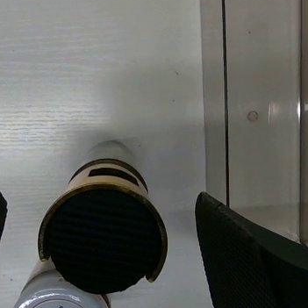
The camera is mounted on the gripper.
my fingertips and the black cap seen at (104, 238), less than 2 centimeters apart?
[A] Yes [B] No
B
